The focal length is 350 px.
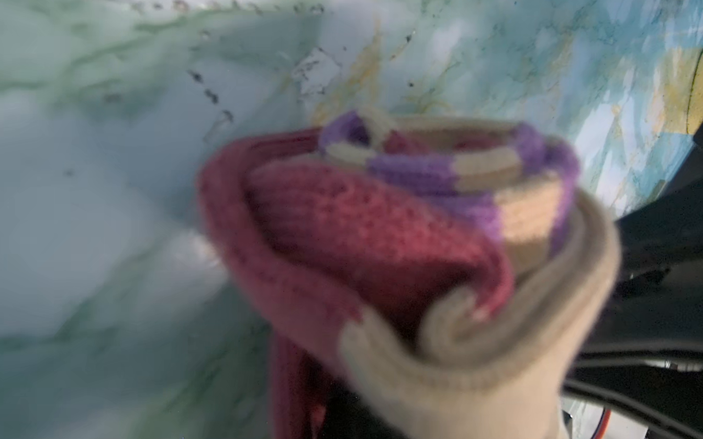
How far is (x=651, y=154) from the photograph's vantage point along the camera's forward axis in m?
0.311

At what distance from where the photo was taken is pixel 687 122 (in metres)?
0.403

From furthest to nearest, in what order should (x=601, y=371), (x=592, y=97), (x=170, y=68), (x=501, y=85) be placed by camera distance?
1. (x=592, y=97)
2. (x=501, y=85)
3. (x=601, y=371)
4. (x=170, y=68)

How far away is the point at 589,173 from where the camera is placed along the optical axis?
20.8 centimetres

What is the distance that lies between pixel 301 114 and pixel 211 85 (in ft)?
0.065

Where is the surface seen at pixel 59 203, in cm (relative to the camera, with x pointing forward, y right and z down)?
(5.5, -4.4, -0.3)

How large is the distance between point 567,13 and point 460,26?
0.265 ft

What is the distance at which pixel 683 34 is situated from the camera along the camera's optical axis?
30.4cm

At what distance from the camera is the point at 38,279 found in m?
0.056

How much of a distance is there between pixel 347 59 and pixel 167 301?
0.198 ft

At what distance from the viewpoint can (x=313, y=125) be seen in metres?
0.078

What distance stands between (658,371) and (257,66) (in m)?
0.117

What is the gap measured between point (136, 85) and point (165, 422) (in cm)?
6.1

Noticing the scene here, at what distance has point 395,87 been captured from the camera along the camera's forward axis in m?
0.091

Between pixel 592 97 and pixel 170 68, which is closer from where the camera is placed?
pixel 170 68

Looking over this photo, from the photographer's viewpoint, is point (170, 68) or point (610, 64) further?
point (610, 64)

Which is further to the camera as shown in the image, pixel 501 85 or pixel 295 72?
pixel 501 85

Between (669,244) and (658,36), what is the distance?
0.904ft

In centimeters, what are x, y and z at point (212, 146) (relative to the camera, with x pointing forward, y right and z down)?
(6.6, -2.6, -1.3)

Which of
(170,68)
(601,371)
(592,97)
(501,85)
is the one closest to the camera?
(170,68)

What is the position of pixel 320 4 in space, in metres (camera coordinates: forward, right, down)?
(0.070, -0.007, -0.044)

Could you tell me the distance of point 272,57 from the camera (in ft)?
0.222

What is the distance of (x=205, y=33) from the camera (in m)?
0.059
